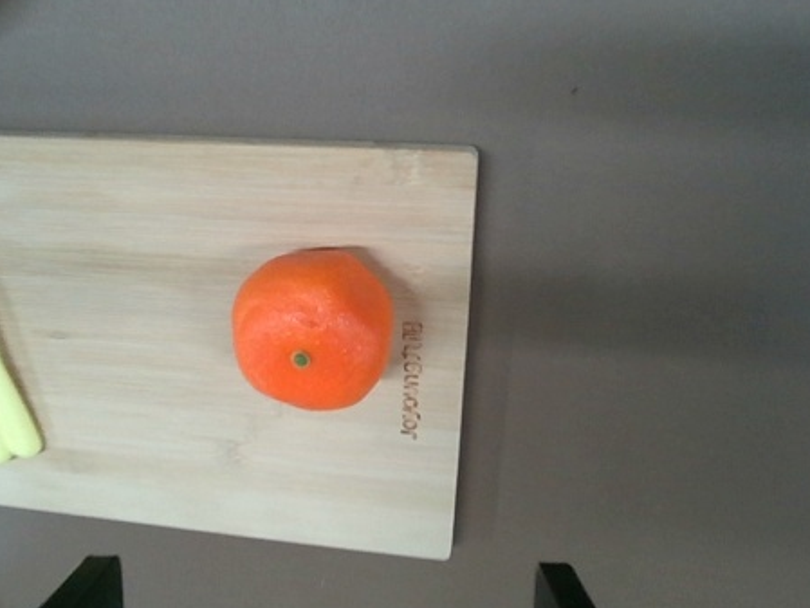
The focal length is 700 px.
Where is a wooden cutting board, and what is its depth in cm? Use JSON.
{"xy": [134, 257], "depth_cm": 35.8}
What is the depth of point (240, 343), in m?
0.31
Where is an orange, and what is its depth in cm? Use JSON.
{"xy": [312, 329], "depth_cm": 29.6}
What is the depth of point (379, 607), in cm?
46.0
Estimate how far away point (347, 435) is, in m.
0.39
